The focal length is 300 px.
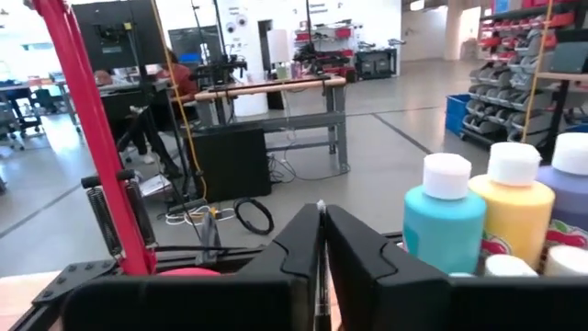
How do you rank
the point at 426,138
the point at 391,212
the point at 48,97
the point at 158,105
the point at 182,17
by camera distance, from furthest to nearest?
the point at 48,97 > the point at 182,17 > the point at 426,138 > the point at 158,105 > the point at 391,212

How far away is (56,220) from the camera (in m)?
2.453

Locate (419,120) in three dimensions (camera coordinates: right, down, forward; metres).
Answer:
(1.730, -0.669, 4.175)

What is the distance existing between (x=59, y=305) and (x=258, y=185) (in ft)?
7.023

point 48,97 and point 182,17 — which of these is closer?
point 182,17

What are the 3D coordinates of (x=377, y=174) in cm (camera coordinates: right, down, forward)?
(72.8, 5.2, 268.9)

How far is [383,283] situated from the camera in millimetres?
56

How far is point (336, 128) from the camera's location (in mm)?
2716

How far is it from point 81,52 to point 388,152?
3.210m

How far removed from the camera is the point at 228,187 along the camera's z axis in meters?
2.400

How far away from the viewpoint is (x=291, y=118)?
2552 mm

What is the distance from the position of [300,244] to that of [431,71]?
661.3 centimetres

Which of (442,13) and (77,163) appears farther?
(442,13)

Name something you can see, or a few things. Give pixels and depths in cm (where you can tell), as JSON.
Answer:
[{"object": "teal bottle", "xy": [444, 226], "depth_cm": 18.2}, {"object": "thin paintbrush", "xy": [321, 204]}, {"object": "yellow bottle", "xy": [514, 216], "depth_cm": 19.0}]

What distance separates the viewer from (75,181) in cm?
322.8

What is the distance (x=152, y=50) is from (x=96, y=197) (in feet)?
6.753

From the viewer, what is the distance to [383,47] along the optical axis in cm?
554.1

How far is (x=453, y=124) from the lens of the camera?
11.894 ft
